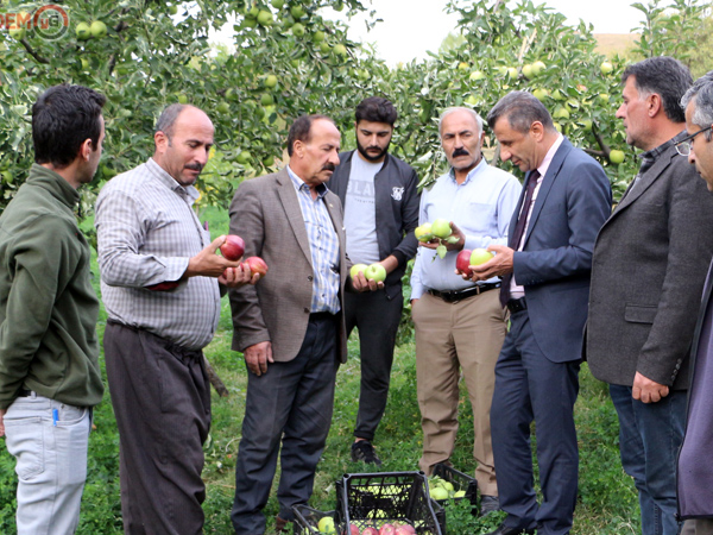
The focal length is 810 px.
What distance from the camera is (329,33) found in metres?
5.60

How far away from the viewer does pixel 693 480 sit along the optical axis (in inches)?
81.2

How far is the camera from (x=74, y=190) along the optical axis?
9.56ft

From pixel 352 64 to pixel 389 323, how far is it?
2.04m

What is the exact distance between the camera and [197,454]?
140 inches

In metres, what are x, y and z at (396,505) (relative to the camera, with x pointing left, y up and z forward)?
(-0.19, -1.16, 3.94)

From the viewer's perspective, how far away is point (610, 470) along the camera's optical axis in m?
4.58

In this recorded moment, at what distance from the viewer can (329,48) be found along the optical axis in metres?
5.61

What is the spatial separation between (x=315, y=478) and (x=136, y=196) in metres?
2.29

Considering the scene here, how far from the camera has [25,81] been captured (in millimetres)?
4551

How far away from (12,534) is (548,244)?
2979mm

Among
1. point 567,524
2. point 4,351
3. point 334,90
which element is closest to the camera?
point 4,351

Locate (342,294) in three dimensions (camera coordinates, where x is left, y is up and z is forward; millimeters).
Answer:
(71, -140, 4276)

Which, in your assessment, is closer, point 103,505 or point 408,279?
point 103,505

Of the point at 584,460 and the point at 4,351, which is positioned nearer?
the point at 4,351

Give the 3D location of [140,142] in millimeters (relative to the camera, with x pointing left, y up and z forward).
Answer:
(1315, 766, 5023)

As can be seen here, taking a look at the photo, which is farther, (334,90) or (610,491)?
(334,90)

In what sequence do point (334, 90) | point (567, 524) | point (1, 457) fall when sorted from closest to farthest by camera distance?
point (567, 524)
point (1, 457)
point (334, 90)

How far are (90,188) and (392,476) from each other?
251 centimetres

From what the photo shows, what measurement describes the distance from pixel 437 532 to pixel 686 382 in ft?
3.98

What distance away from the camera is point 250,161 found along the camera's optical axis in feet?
18.4

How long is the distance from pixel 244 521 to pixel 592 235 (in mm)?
2174

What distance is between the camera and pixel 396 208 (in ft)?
16.0
